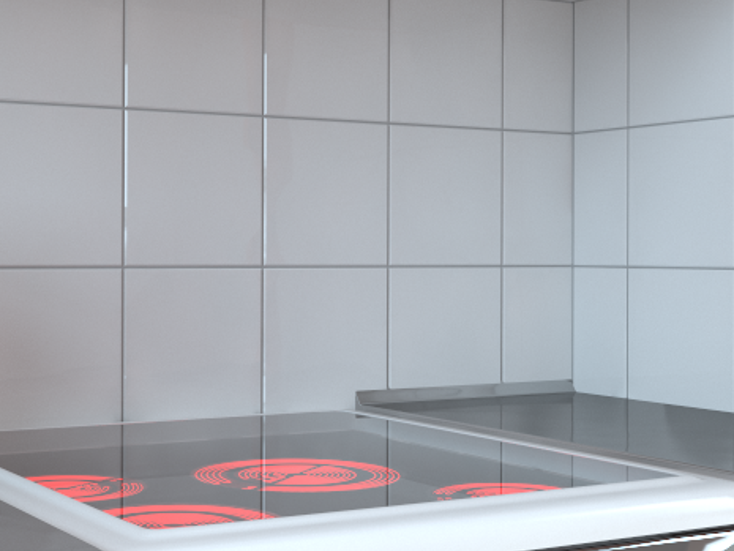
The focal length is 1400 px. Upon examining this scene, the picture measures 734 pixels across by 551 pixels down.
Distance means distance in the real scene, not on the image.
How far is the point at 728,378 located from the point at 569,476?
0.58 metres

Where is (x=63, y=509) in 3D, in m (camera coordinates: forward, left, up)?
(1.07, 0.23, -0.18)

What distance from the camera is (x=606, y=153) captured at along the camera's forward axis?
6.34ft

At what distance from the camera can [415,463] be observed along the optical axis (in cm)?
131

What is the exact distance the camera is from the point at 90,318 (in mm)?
1604

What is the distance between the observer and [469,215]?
1.90 m

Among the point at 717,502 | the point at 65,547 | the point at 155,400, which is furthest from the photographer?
the point at 155,400

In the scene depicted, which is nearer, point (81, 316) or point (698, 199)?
point (81, 316)

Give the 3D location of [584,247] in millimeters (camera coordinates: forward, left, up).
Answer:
(1973, -301, 40)

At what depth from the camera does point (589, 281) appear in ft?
6.45

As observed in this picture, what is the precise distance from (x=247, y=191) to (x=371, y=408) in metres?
0.32

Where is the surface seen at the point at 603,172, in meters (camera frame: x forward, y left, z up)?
(1.94, -0.32, 0.14)

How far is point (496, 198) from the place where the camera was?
1924 mm

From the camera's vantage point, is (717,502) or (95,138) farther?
(95,138)

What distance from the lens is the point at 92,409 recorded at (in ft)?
5.27

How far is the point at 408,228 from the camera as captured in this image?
72.6 inches

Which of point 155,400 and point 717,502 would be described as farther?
point 155,400

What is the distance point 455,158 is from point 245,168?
32cm

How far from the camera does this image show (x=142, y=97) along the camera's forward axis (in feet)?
5.36

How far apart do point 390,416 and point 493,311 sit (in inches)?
10.5

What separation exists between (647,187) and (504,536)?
89 centimetres

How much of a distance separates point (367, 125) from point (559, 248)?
1.18 feet

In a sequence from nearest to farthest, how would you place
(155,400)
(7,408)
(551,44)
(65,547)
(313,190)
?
(65,547) < (7,408) < (155,400) < (313,190) < (551,44)
